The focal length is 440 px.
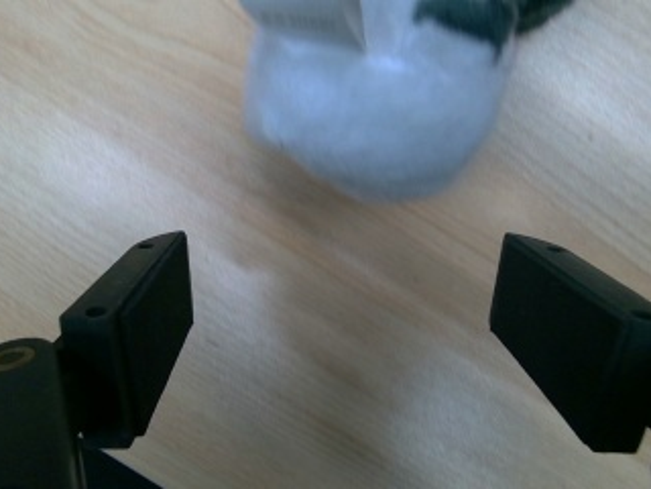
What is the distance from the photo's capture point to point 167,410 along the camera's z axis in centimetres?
13.8

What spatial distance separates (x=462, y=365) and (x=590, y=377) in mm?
60

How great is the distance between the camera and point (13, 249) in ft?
0.44

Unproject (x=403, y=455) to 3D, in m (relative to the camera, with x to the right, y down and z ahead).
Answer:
(0.024, 0.065, 0.137)

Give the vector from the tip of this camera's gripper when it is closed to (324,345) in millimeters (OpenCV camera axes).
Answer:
(-4, 24, 20)

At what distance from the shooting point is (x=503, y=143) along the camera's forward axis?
0.401 feet

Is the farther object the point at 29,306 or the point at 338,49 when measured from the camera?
the point at 29,306

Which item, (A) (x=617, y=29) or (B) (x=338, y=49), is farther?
(A) (x=617, y=29)

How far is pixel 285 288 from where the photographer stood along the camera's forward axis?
131mm

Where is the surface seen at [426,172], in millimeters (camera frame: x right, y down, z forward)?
(19, -14, 84)

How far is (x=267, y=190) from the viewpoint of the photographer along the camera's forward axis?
5.01 inches

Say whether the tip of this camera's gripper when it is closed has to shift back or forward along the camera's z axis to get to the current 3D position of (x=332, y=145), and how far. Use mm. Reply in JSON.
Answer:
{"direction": "back", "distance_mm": 34}

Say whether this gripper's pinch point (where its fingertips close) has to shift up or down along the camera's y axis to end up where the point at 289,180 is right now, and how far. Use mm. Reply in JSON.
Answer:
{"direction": "up", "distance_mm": 25}

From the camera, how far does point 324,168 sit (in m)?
0.09

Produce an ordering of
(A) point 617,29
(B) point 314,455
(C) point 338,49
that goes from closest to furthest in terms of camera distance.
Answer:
(C) point 338,49, (A) point 617,29, (B) point 314,455

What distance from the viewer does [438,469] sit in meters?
0.14

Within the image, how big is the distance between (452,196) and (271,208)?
5.1 centimetres

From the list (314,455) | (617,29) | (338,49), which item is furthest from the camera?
(314,455)

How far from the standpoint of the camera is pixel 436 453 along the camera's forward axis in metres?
0.14

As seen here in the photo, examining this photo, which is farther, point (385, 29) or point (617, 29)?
point (617, 29)

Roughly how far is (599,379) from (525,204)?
6.3cm

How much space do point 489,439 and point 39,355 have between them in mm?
124

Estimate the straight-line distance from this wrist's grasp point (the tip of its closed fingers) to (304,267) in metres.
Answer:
0.02

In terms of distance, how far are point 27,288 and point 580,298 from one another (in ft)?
0.49

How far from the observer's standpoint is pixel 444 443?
13.6 centimetres

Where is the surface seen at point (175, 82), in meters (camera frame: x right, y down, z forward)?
(-0.043, -0.046, 0.124)

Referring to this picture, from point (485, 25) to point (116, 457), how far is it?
158 millimetres
